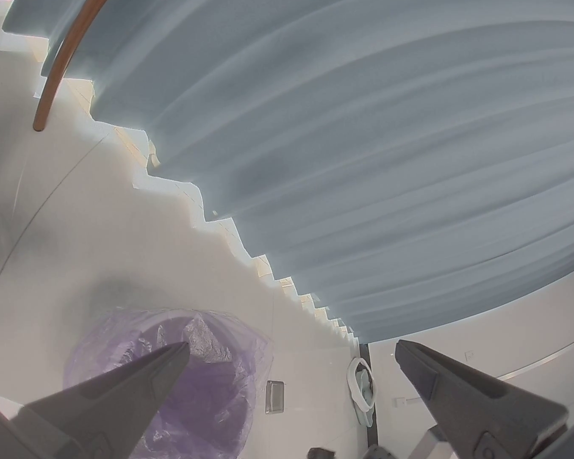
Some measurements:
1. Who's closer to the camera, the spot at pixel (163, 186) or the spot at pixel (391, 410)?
The spot at pixel (163, 186) is closer.
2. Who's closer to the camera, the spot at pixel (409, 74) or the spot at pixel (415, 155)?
The spot at pixel (409, 74) is closer.
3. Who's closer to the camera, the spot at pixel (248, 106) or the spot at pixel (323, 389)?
The spot at pixel (248, 106) is closer.
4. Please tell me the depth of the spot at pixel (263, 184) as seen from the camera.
That's 21.1 inches.
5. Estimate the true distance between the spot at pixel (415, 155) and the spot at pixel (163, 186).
The distance is about 27.7 inches.
